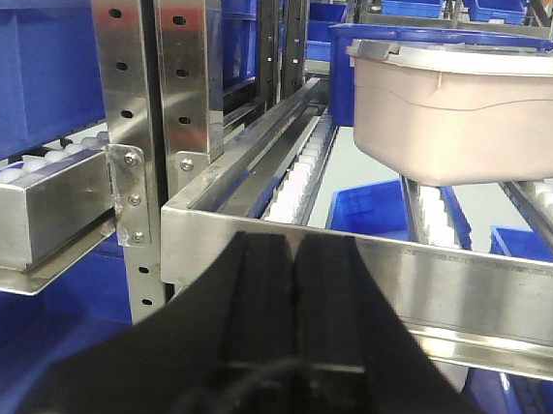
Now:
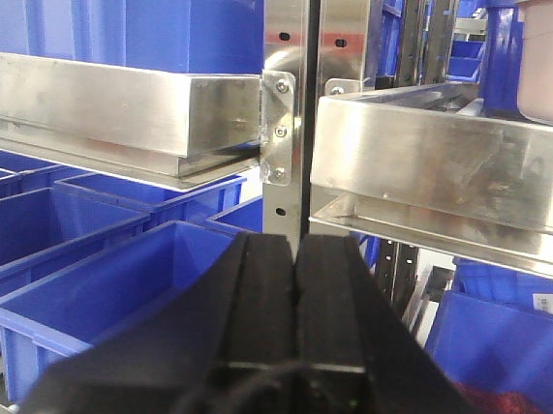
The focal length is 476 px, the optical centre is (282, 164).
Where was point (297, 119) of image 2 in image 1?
[151, 190]
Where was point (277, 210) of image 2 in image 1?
[140, 269]
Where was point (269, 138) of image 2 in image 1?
[123, 206]
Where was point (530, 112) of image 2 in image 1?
[363, 149]
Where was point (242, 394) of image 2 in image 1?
on the gripper
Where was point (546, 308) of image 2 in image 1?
hidden
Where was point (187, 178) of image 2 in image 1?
[36, 272]
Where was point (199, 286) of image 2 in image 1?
on the gripper
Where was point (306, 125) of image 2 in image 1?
[160, 195]
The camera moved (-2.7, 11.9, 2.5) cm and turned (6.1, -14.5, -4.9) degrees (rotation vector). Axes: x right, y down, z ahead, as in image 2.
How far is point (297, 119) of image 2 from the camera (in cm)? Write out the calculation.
In image 1: (151, 190)
Lens distortion: small
With the camera's turn undone = (151, 190) rotated by (-6.1, 14.5, 4.9) degrees = (270, 234)
Disparity in y = 234 - 119 = 115 px
Pixels from centre = 234 - 164 = 70 px
Depth = (focal length * move down - pixels from centre * move ahead) / disparity = (476 * 11.9 - 70 * 2.5) / 115 = (5664.4 - 175) / 115 = 5489.4 / 115 = 47.7 cm
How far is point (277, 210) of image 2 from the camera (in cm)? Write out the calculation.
In image 1: (140, 269)
Lens distortion: small
With the camera's turn undone = (140, 269) rotated by (-6.1, 14.5, 4.9) degrees = (252, 310)
Disparity in y = 310 - 210 = 100 px
Pixels from centre = 310 - 164 = 146 px
Depth = (focal length * move down - pixels from centre * move ahead) / disparity = (476 * 11.9 - 146 * 2.5) / 100 = (5664.4 - 365) / 100 = 5299.4 / 100 = 53.0 cm
